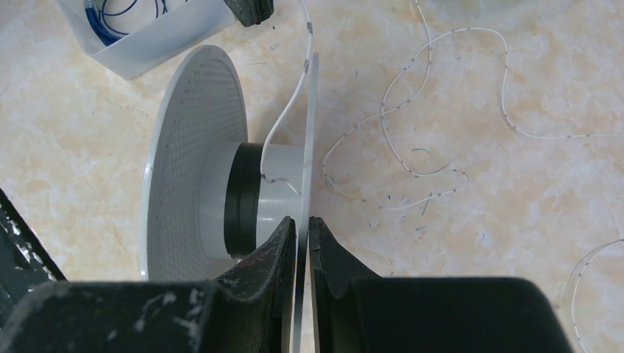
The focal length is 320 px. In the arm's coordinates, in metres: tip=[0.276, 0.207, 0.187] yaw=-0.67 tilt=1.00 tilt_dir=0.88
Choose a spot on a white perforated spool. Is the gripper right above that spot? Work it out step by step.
White perforated spool: at (200, 120)
Where the gripper would land: (303, 222)
Error right in the picture: about -0.058 m
Error up in the picture: about 0.057 m
Picture right, in the arm's axes = (cos(yaw), sin(yaw)) = (cos(-0.67), sin(-0.67)) = (0.784, -0.621)
Picture up, in the arm's axes = (-sin(yaw), cos(yaw)) = (0.621, 0.784)
Move = error right * picture right + error up * picture up = -0.058 * (0.784, -0.621) + 0.057 * (0.621, 0.784) = (-0.010, 0.081) m
Goal = tip + move = (0.276, 0.207) + (-0.010, 0.081) = (0.266, 0.288) m
Distance to move = sqrt((-0.010)^2 + 0.081^2) = 0.082 m
Lined up (within 0.02 m)? 0.082 >= 0.02, so no
